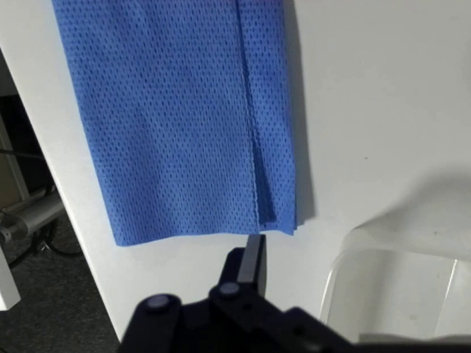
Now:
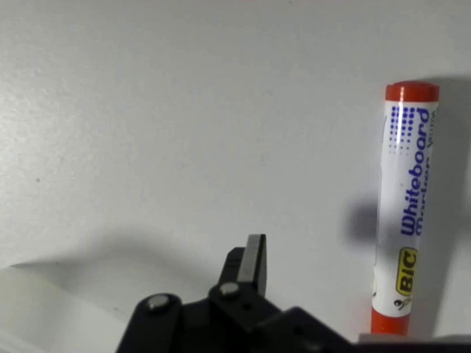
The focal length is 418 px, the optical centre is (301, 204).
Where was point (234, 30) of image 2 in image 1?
out of view
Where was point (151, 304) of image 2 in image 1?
on the gripper
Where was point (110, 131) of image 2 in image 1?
[414, 102]
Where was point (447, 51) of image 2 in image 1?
out of view
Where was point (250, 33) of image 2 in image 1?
out of view
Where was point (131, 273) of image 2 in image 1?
[442, 202]
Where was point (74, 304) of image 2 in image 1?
[402, 241]
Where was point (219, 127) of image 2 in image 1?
out of view
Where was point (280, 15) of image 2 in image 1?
out of view
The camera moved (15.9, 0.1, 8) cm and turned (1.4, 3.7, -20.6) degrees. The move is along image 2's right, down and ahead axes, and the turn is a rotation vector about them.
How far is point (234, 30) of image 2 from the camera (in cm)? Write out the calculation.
In image 1: out of view, so can't triangulate
Depth: about 17.4 cm
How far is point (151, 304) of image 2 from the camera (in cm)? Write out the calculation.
In image 1: it moves with the camera, so can't triangulate
Depth: about 10.4 cm
